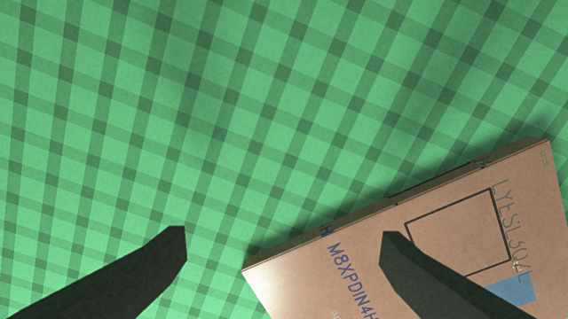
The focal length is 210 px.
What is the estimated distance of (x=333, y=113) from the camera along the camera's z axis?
0.426 feet

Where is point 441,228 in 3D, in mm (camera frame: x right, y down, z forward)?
(101, 44, 135)

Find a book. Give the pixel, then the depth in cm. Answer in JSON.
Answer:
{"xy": [451, 221], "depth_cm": 13.4}

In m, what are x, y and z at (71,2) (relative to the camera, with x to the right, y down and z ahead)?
(-0.118, -0.087, 0.117)

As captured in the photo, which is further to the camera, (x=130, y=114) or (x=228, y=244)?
(x=228, y=244)

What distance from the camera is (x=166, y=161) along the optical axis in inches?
5.45

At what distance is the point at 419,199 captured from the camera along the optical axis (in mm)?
131

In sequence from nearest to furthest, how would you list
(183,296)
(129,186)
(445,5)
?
(445,5) < (129,186) < (183,296)

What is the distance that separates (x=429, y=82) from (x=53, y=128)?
0.23 metres

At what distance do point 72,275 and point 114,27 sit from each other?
0.598 ft

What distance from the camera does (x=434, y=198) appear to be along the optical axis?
13.0 cm

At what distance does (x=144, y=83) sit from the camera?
0.416 feet

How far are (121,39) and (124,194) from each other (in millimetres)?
98

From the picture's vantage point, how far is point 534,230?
5.31 inches

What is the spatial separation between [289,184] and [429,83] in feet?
0.34

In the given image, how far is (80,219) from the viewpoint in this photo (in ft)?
0.49

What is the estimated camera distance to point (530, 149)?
0.12 metres

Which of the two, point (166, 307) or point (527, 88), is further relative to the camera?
point (166, 307)
